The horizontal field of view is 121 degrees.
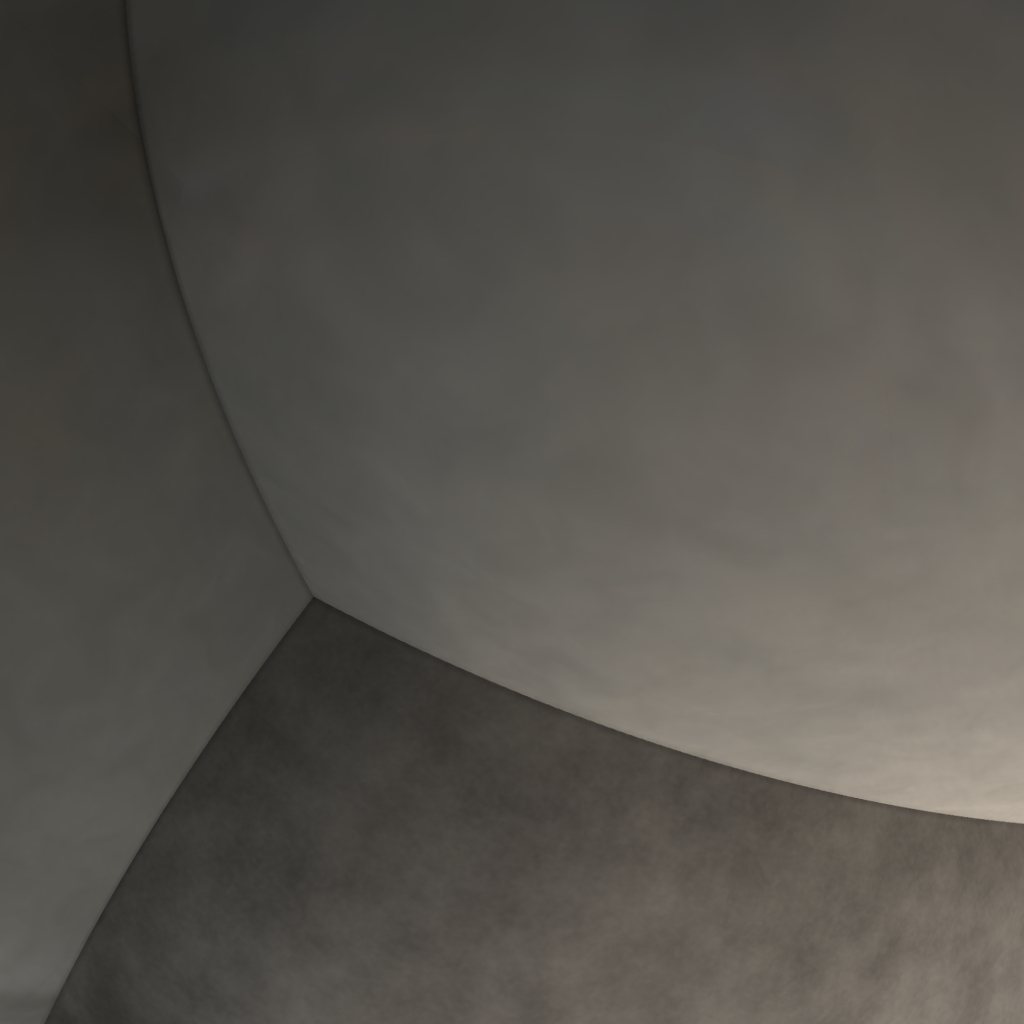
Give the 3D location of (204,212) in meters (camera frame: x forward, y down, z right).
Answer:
(1.145, -0.978, -1.004)

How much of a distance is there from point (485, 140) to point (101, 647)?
2.310m

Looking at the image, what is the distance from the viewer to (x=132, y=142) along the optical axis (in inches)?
37.33

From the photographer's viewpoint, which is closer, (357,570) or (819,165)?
(819,165)

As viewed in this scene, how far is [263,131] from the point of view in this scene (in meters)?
0.883

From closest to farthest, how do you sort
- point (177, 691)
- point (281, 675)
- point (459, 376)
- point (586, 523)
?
point (459, 376) → point (586, 523) → point (177, 691) → point (281, 675)

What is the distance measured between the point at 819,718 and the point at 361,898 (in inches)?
91.84

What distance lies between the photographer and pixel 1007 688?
104.2 cm

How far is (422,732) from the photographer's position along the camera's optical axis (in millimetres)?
2474

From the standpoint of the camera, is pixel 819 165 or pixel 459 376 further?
pixel 459 376

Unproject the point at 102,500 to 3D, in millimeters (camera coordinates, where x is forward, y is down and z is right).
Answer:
(1417, -45, -1598)

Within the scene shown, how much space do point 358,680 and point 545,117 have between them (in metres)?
2.805

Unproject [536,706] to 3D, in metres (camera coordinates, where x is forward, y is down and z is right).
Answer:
(2.598, 1.104, 0.139)

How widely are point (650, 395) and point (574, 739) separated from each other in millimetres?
2077

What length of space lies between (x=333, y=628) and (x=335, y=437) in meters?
1.663

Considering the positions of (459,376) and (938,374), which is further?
(459,376)

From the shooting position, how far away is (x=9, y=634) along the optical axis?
1061 millimetres

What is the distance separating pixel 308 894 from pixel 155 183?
10.568 ft

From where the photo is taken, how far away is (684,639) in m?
1.638

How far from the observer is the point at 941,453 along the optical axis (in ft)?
2.541

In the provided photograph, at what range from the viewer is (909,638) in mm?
1149

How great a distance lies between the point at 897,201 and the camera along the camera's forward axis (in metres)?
0.523

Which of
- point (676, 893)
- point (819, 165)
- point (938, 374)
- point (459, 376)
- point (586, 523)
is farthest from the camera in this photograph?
point (676, 893)
